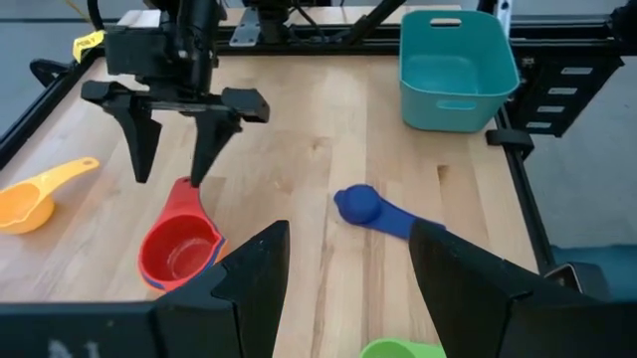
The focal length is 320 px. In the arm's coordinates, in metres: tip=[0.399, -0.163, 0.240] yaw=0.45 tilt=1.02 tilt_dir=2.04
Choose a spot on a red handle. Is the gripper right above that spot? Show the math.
Red handle: at (184, 194)
Where the gripper would land: below the picture
Error right in the picture ≈ -0.169 m
Error up in the picture ≈ 0.160 m
Picture right, in the arm's axes = (cos(yaw), sin(yaw)) = (cos(0.45), sin(0.45)) = (0.900, 0.435)
Picture up, in the arm's axes = (-sin(yaw), cos(yaw)) = (-0.435, 0.900)
Move = error right × picture right + error up × picture up = -0.169 × (0.900, 0.435) + 0.160 × (-0.435, 0.900) = (-0.222, 0.070) m
Goal = tip + move = (0.399, -0.163) + (-0.222, 0.070) = (0.177, -0.093) m
Length of the move = √((-0.222)² + 0.070²) = 0.233 m
Lined up (within 0.02 m)? 0.233 ≥ 0.02, so no
